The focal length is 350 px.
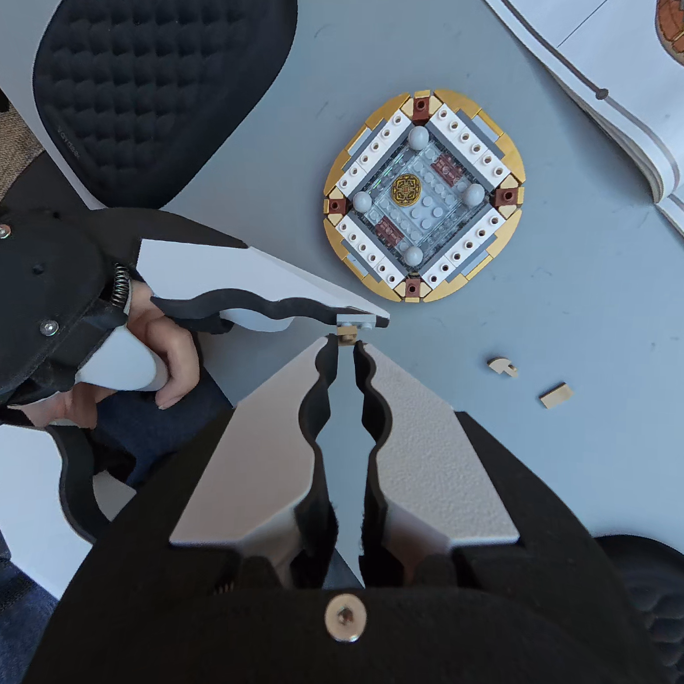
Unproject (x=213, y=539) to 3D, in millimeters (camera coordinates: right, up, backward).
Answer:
(-23, -37, -62)

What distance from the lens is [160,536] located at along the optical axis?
63 millimetres

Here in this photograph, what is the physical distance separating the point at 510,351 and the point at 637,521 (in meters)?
0.121

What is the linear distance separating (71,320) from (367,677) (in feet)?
0.465

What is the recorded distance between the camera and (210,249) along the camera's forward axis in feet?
0.477

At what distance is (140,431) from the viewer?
23.2 centimetres

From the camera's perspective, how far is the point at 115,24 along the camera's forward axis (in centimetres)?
23.5

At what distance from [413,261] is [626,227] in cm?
10.9

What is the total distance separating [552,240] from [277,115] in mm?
178

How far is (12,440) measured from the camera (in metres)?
0.118

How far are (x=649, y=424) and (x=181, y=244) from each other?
248 millimetres

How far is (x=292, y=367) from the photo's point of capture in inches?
4.46

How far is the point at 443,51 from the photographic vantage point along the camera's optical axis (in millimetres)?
200

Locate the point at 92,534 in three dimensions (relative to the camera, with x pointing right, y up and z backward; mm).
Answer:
(-82, -64, -113)

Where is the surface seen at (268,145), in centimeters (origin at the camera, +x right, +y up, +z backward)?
(-4.5, 12.0, -23.4)

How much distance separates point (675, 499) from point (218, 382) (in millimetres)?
292

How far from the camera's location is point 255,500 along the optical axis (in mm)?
69

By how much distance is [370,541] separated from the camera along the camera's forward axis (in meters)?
0.233
